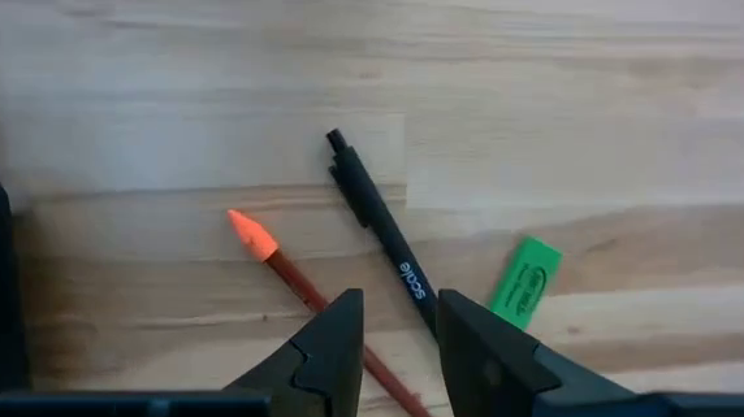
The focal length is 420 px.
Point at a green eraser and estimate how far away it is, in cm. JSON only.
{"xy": [526, 279], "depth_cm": 19.8}
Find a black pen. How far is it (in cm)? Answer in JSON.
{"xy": [355, 183], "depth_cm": 18.0}
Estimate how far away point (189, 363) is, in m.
0.180
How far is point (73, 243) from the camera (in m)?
0.167
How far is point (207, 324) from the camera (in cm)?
18.0
